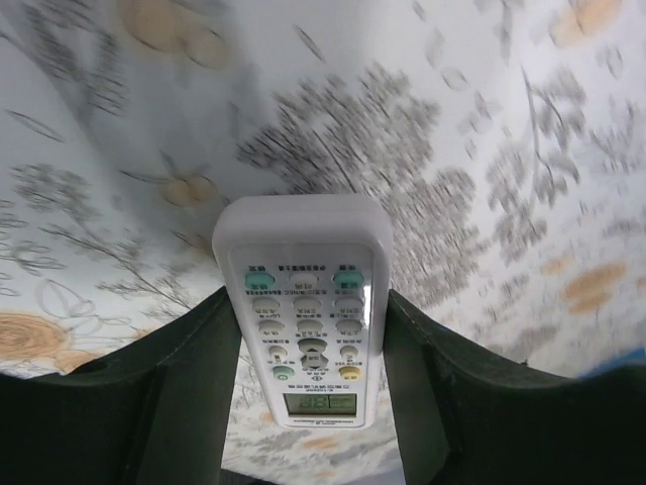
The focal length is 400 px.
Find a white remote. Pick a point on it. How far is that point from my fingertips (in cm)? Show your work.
Where the fingertips would meet: pixel (311, 294), depth ≈ 14.9 cm
White remote: pixel (304, 260), depth ≈ 10.4 cm
Forward = object depth - fingertip depth = 10.4 - 14.9 = -4.5 cm
Right of the fingertips ≈ -0.1 cm
Down from the fingertips ≈ -1.4 cm
Distance = sqrt(forward^2 + right^2 + down^2) = sqrt((-4.5)^2 + (-0.1)^2 + (-1.4)^2) = 4.7 cm
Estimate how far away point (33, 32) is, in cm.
7.6
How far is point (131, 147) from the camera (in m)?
0.101
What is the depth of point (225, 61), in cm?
8.9
